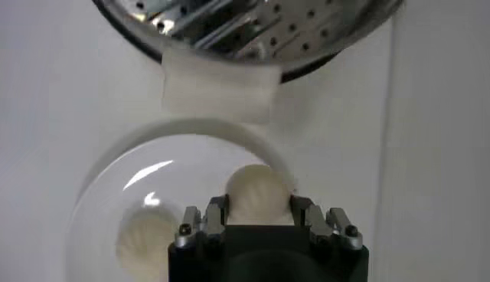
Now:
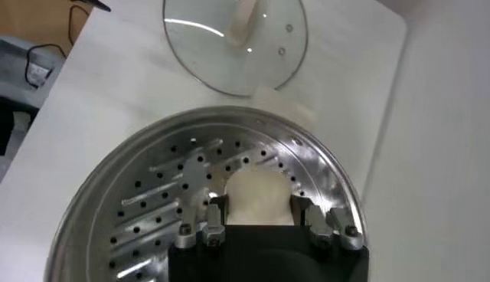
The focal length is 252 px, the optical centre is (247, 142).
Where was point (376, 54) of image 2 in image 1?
out of view
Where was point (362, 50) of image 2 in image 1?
out of view
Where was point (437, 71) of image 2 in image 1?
out of view
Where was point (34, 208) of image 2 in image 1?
[31, 29]
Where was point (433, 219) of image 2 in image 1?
out of view
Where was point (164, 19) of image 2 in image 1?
out of view
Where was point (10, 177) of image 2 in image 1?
out of view
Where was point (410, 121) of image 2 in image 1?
out of view
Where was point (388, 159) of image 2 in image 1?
out of view
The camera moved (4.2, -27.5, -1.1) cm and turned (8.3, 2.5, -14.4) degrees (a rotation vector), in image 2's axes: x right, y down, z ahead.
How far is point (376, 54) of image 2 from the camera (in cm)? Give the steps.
Match in image 1: out of view, so can't triangulate
Depth: about 54.3 cm
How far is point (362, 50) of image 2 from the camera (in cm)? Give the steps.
Match in image 1: out of view, so can't triangulate
Depth: about 53.5 cm
